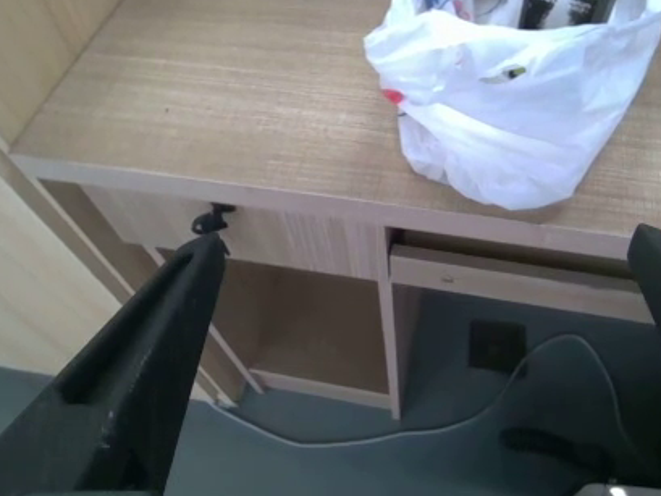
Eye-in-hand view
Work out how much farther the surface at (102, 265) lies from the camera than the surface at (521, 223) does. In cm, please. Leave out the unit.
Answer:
23
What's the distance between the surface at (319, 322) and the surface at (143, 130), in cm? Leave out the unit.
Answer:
56
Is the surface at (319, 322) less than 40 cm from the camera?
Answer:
No.
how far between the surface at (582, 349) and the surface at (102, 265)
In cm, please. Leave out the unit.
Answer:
83
